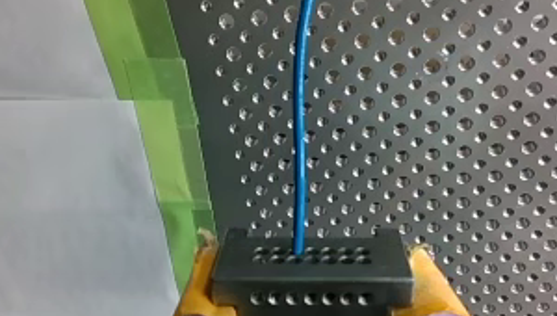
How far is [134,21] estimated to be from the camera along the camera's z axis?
352mm

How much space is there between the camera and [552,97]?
339mm

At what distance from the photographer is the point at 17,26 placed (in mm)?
367

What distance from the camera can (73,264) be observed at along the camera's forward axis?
0.475m

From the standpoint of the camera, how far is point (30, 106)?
396 millimetres

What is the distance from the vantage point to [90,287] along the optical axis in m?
0.484

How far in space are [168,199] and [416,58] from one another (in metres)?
0.203

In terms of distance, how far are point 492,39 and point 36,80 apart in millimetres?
292

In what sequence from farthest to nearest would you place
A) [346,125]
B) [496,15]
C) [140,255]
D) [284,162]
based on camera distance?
[140,255]
[284,162]
[346,125]
[496,15]

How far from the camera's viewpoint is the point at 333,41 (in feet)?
1.129

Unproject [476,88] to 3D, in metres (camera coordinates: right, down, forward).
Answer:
(0.121, -0.043, 0.342)

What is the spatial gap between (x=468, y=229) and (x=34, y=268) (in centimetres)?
36.2

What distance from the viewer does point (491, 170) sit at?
36.7cm

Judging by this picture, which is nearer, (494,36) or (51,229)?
(494,36)

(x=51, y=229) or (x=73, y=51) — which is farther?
(x=51, y=229)

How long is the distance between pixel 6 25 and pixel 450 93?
28.2cm

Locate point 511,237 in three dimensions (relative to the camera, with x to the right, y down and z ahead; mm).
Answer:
(167, 56, 392)

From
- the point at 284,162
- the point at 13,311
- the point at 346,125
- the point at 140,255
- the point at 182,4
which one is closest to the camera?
the point at 182,4

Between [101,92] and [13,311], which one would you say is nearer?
[101,92]

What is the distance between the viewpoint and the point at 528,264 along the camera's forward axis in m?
0.400

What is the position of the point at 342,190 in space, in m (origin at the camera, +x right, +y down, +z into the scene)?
(0.045, 0.023, 0.391)

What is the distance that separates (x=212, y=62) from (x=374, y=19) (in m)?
0.103
